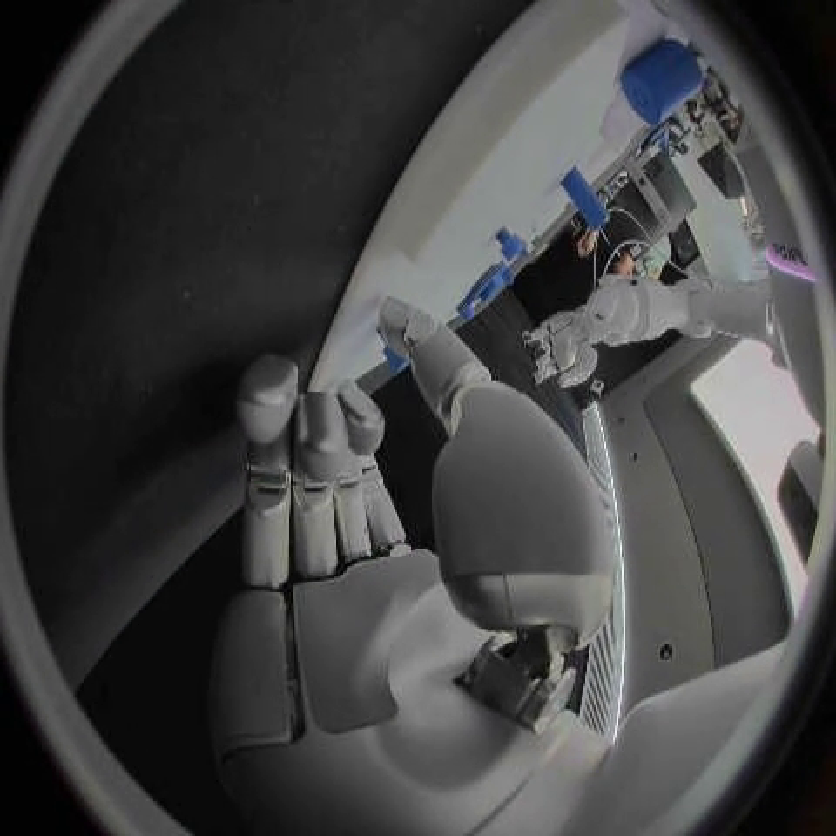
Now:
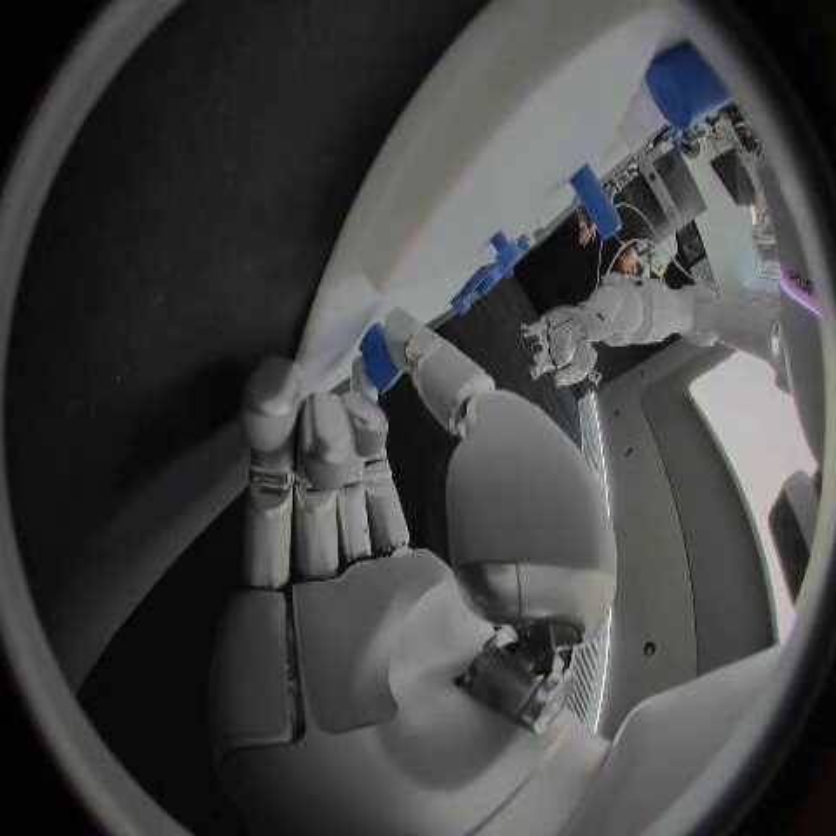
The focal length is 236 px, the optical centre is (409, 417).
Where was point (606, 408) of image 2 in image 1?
[611, 416]
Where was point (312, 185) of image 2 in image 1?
[368, 171]
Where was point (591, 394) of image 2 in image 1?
[594, 403]
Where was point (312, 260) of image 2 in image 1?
[357, 237]
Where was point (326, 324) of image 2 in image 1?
[360, 301]
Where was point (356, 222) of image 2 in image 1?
[395, 207]
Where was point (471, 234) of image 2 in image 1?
[477, 231]
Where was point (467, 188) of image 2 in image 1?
[481, 181]
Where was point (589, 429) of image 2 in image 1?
[594, 437]
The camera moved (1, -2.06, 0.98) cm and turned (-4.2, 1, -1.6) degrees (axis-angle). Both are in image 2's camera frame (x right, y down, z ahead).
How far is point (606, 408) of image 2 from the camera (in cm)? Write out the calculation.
In image 1: (611, 416)
Lens distortion: too large to triangulate
Estimated depth ≈ 230.3 cm
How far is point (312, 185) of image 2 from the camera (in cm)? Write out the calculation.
In image 1: (368, 171)
Lens distortion: too large to triangulate
Estimated depth ≈ 3.9 cm
